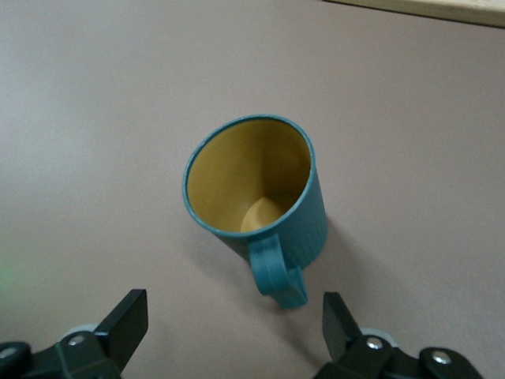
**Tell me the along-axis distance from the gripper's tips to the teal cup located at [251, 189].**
roughly 10.0 cm

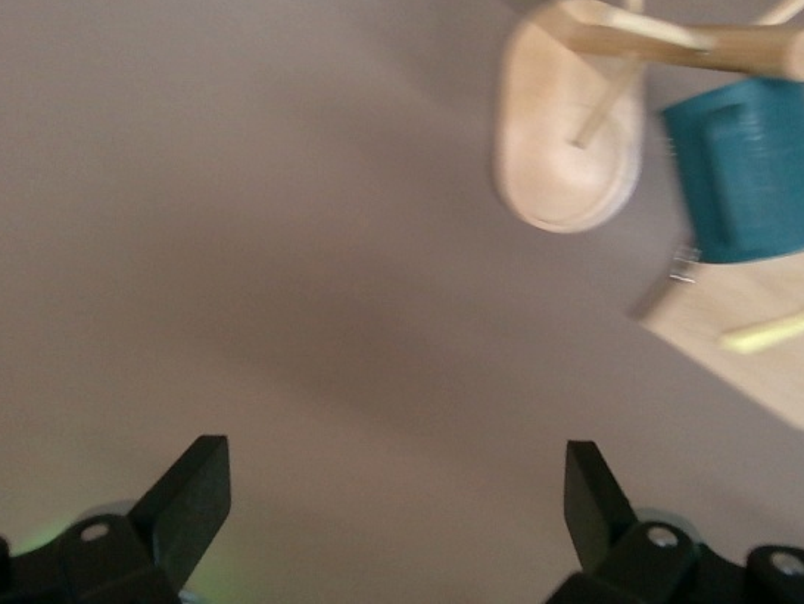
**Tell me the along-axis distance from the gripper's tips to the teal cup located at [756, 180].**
roughly 14.1 cm

